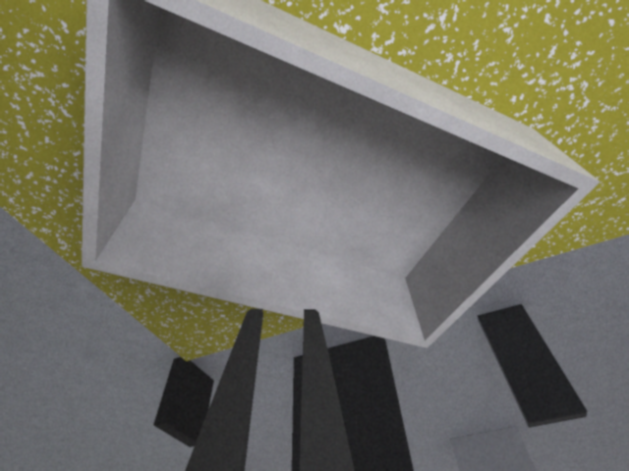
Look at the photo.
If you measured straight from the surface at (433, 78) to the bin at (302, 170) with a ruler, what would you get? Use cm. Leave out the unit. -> 9.8
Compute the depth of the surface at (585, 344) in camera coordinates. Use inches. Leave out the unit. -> 75.6
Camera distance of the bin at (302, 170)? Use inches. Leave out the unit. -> 9.6
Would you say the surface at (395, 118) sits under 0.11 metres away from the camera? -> no
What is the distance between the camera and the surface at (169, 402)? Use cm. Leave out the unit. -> 167.7
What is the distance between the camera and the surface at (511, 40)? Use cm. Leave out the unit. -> 20.1
